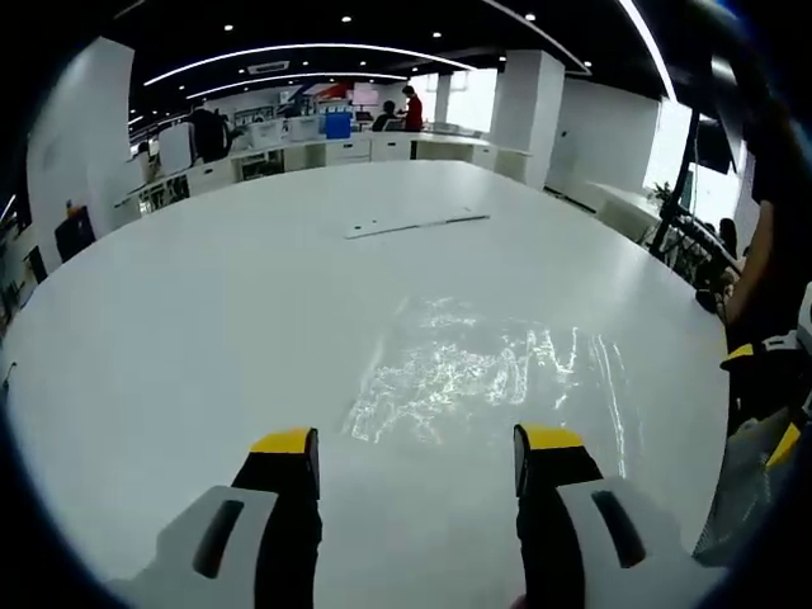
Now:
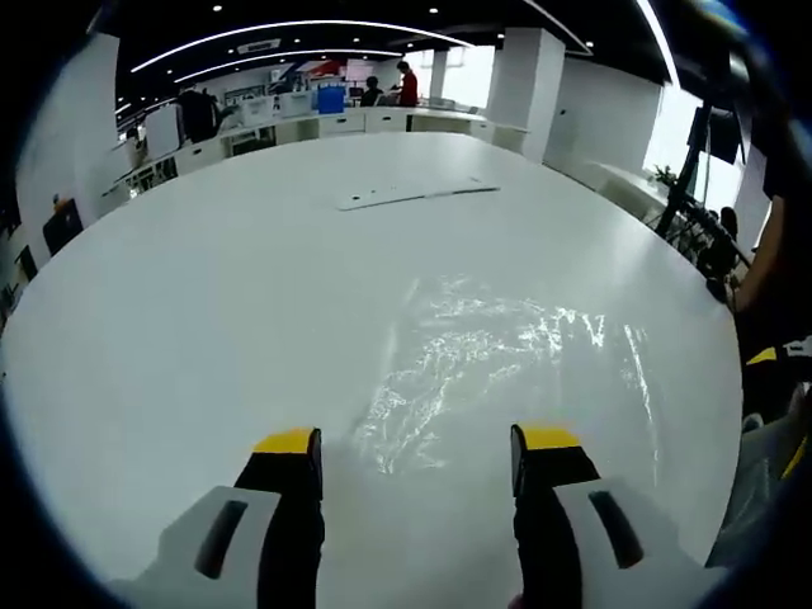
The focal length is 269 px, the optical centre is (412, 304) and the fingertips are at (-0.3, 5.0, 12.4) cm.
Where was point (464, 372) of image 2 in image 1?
[444, 377]
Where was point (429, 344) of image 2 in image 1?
[412, 355]
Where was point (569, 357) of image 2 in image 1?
[545, 366]
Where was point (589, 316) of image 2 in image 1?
[566, 330]
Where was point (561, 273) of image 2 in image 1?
[543, 293]
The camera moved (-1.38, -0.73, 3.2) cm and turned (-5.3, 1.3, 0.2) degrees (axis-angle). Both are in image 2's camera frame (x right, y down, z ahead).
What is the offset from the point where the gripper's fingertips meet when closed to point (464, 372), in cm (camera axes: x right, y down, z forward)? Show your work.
Match in image 1: (444, 377)
Lens distortion: small
Without the rotation = (444, 377) rotated by (5.3, -1.3, -0.2) degrees = (437, 351)
Shift in x = 437 - 464 = -27 px
Pixels from centre = 437 - 412 = 25 px
Depth = (focal length * move right - pixels from centre * move ahead) / shift = (269 * (-1.38) - 25 * 3.2) / (-27) = (-371.22 - 80) / (-27) = -451.22 / (-27) = 16.7 cm
Right of the camera ~ 3.4 cm
Down from the camera ~ 4.4 cm
From the fingertips = (right, down, depth) - fingertips = (3.4, 4.4, 16.7) - (-0.3, 5.0, 12.4) = (3.7, -0.6, 4.3) cm
Is that point where the fingertips would close? no
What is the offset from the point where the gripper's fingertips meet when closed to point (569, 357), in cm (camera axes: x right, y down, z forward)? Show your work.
Match in image 1: (545, 366)
Lens distortion: too large to triangulate
Depth ~ 18.5 cm
Right of the camera ~ 12.5 cm
Down from the camera ~ 4.2 cm
From the fingertips = (right, down, depth) - fingertips = (12.5, 4.2, 18.5) - (-0.3, 5.0, 12.4) = (12.8, -0.8, 6.1) cm
Is that point where the fingertips would close? no
